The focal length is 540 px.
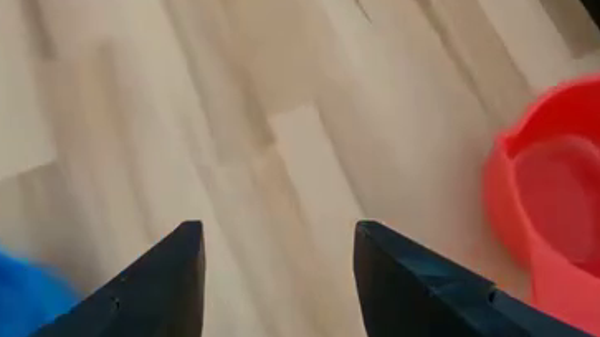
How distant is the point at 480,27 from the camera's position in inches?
10.29

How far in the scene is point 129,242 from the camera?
9.19 inches

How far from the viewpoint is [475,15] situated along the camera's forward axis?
0.263 meters

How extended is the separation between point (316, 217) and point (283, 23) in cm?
9.6

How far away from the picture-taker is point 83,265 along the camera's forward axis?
23.0cm

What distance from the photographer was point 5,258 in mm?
191

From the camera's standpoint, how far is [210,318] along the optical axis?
8.91 inches

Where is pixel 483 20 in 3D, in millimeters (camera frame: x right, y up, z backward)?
(86, 70, -262)

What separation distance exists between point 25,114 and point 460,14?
216 millimetres

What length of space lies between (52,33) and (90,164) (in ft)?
0.245

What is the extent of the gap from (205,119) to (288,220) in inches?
2.40

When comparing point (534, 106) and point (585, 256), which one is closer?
point (534, 106)

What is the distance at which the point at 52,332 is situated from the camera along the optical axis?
5.9 cm

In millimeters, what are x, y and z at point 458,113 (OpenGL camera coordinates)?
(70, 25, -251)

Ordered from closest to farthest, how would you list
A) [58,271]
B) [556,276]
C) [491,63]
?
[556,276] → [58,271] → [491,63]

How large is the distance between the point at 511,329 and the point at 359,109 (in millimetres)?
189

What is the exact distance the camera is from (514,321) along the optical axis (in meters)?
0.070

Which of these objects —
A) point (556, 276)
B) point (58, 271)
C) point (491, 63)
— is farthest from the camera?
point (491, 63)

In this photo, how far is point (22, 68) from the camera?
25.3 centimetres

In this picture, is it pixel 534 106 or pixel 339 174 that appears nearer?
pixel 534 106

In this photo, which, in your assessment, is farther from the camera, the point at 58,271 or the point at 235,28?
the point at 235,28

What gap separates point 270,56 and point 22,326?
0.536 feet

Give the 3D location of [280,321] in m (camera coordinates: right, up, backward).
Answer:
(-0.009, -0.064, -0.227)
